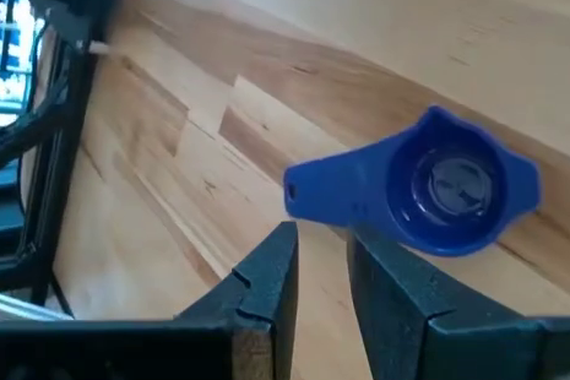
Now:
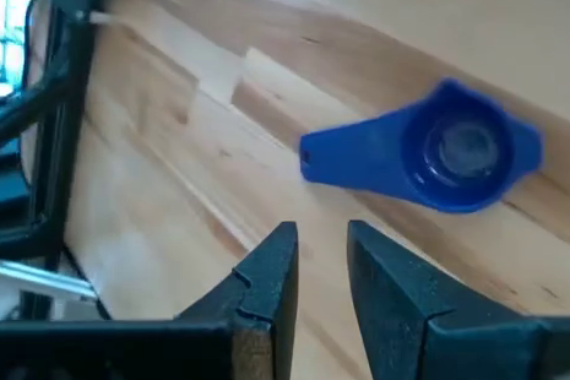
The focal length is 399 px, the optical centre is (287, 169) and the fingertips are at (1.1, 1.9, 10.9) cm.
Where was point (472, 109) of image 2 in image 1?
[463, 141]
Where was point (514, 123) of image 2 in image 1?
[507, 155]
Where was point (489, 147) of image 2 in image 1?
[482, 184]
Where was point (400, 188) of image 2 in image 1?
[384, 225]
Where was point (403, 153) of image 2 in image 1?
[389, 187]
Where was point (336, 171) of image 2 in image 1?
[321, 205]
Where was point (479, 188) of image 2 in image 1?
[471, 228]
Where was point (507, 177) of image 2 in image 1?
[501, 217]
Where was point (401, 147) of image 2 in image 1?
[386, 181]
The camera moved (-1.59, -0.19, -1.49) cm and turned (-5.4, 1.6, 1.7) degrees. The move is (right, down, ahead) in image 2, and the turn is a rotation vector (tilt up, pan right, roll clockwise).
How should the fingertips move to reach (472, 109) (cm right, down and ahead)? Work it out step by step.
In image 1: (463, 141)
Lens distortion: small
With the camera's turn undone = (463, 141) rotated by (5.4, -1.6, -1.7) degrees = (450, 98)
Shift in x = 450 - 472 = -22 px
Pixels from centre = 450 - 287 = 163 px
Depth = (focal length * move right - pixels from centre * move ahead) / shift = (399 * (-1.59) - 163 * (-1.49)) / (-22) = (-634.41 - (-242.87)) / (-22) = -391.54 / (-22) = 17.8 cm
Right of the camera = (x - centre x) * depth / focal length = (472 - 287) * 17.8 / 399 = 8.3 cm
Down from the camera = (y - centre y) * depth / focal length = (109 - 169) * 17.8 / 399 = -2.7 cm
From the fingertips = (right, down, depth) - fingertips = (8.3, -2.7, 17.8) - (1.1, 1.9, 10.9) = (7.2, -4.6, 6.9) cm
If I closed now, would that point be between the fingertips? no
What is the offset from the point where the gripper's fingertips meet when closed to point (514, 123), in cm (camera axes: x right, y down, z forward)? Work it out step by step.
In image 1: (507, 155)
Lens distortion: small
With the camera's turn undone = (507, 155) rotated by (5.4, -1.6, -1.7) degrees = (493, 111)
Shift in x = 493 - 514 = -21 px
Pixels from centre = 493 - 287 = 206 px
Depth = (focal length * move right - pixels from centre * move ahead) / shift = (399 * (-1.59) - 206 * (-1.49)) / (-21) = (-634.41 - (-306.94)) / (-21) = -327.47 / (-21) = 15.6 cm
Right of the camera = (x - centre x) * depth / focal length = (514 - 287) * 15.6 / 399 = 8.9 cm
Down from the camera = (y - centre y) * depth / focal length = (123 - 169) * 15.6 / 399 = -1.8 cm
From the fingertips = (right, down, depth) - fingertips = (8.9, -1.8, 15.6) - (1.1, 1.9, 10.9) = (7.8, -3.7, 4.7) cm
If I closed now, would that point be between the fingertips? no
